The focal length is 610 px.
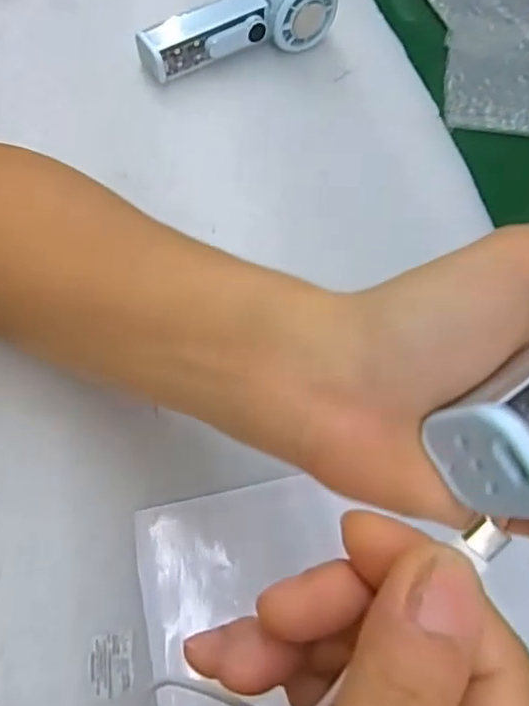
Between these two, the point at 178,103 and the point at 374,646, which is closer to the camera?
the point at 374,646

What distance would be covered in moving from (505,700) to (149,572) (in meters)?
0.184

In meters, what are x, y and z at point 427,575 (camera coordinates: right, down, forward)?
(0.032, 0.043, 0.129)

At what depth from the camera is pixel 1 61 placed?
445 millimetres

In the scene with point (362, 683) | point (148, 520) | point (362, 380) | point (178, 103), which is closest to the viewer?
point (362, 683)

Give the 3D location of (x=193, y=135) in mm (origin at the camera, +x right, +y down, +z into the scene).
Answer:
(-58, -178, 475)

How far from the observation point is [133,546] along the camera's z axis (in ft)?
0.943

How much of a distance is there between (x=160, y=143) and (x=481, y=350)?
15.19 inches

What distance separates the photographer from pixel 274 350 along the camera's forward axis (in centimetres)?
18.3

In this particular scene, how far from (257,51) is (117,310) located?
1.133ft

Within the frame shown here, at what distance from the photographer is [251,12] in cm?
44.4

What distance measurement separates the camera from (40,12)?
45.9 centimetres

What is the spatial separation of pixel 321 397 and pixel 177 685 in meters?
0.160

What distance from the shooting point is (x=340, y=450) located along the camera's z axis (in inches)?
7.05

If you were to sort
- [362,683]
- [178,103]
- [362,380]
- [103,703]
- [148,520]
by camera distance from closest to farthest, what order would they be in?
[362,683]
[362,380]
[103,703]
[148,520]
[178,103]

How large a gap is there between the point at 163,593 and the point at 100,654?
0.034m

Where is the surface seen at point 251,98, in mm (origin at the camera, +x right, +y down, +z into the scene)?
(-11, -203, 464)

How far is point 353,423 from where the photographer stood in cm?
17.5

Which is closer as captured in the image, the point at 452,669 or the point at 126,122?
the point at 452,669

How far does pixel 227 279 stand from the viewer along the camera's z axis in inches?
7.90

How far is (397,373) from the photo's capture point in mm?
169

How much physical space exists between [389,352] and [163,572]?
0.173 m

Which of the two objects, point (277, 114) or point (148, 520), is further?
point (277, 114)
